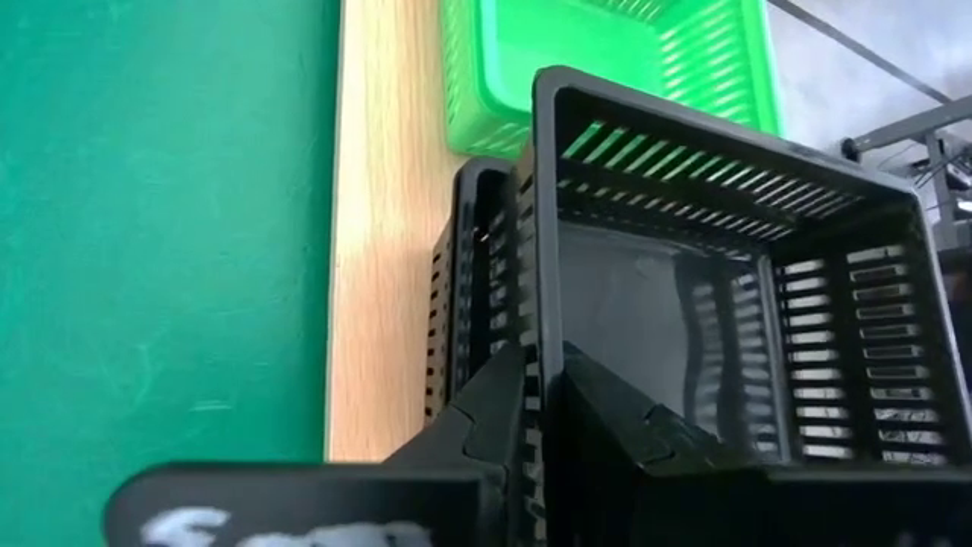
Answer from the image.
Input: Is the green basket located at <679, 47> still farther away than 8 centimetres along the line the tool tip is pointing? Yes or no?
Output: Yes
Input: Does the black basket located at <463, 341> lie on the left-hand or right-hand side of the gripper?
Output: Left
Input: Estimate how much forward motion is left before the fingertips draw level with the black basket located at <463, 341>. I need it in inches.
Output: Around 0.9 inches
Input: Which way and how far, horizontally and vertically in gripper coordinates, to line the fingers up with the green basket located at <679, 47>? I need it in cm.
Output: Right 8.7 centimetres, up 7.8 centimetres
